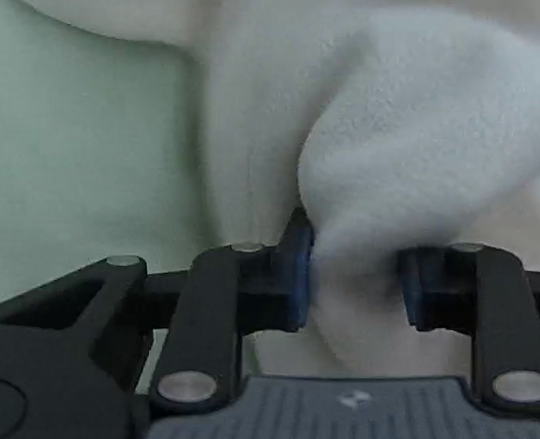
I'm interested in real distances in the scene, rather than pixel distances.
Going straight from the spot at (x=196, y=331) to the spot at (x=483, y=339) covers 4.2 centimeters.
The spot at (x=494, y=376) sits 7.0 centimeters from the camera.
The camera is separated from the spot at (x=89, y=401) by 6.9 centimeters.
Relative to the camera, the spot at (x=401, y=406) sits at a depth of 6.8 centimeters.
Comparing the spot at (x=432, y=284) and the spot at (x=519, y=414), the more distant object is the spot at (x=432, y=284).
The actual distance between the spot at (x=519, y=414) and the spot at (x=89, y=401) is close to 5.4 centimeters.
